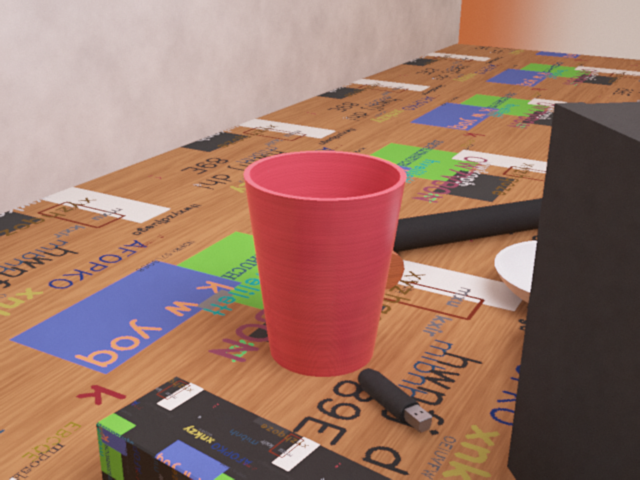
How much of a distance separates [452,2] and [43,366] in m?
1.282

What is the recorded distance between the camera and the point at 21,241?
597 mm

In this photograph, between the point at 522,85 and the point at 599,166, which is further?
the point at 522,85

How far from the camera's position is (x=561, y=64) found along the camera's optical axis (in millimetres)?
1372

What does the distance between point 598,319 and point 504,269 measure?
250mm

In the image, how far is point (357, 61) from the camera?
1.197m

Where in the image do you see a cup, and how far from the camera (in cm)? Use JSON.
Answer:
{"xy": [323, 254], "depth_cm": 38.8}

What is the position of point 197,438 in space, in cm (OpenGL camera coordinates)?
(-4.9, -8.0, -31.3)

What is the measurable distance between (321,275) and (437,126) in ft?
1.945

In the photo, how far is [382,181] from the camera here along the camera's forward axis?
0.436m

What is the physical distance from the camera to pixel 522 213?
0.611 m

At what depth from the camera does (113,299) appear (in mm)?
509

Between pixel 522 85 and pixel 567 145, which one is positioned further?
pixel 522 85

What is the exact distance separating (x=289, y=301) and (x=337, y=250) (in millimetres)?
42

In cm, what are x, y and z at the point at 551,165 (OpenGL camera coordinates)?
(8.9, 2.9, -29.9)

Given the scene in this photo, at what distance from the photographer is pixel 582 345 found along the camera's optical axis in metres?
0.286

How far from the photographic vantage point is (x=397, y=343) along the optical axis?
461mm

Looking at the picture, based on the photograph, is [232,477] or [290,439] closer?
[232,477]
